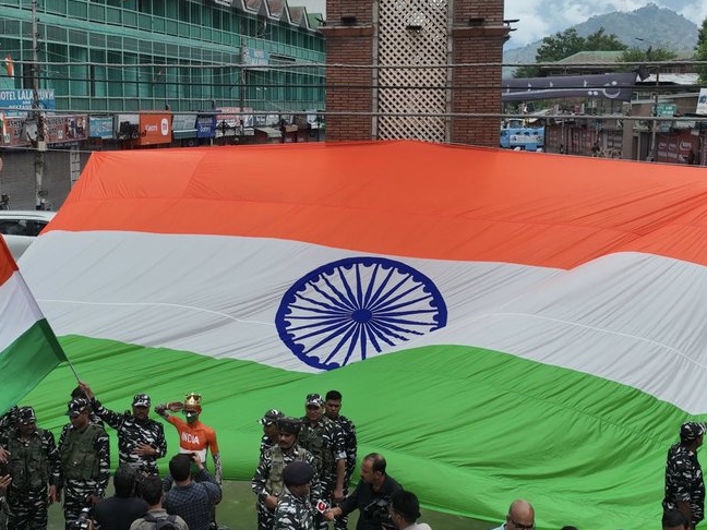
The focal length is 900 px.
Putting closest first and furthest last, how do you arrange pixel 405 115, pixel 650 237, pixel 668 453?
pixel 668 453, pixel 650 237, pixel 405 115

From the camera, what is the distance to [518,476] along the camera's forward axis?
869 centimetres

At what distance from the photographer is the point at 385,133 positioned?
15.3 m

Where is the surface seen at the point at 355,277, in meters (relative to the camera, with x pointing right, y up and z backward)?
(0.01, -0.14, -10.53)

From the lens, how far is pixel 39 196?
27657 mm

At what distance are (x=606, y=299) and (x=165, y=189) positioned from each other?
6.11 metres

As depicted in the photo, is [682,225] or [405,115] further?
[405,115]

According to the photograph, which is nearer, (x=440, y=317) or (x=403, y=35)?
(x=440, y=317)

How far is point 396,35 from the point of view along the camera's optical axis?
1452 cm

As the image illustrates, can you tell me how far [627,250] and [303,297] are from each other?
12.0ft

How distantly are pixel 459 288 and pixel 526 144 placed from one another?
50887mm

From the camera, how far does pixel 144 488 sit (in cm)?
645

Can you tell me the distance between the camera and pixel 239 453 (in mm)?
9133

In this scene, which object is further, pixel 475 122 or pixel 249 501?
pixel 475 122

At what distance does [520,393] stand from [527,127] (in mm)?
68468

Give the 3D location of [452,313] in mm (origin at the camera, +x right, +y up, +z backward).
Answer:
(1092, -536, -10118)

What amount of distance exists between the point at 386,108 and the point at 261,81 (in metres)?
47.6

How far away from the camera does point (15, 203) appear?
3206cm

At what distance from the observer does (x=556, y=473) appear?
28.4 ft

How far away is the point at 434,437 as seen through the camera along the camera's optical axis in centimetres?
903

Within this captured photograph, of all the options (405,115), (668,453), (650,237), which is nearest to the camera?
(668,453)

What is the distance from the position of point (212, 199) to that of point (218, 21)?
41.8m

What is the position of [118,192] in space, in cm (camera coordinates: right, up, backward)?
(-329, 102, -1245)
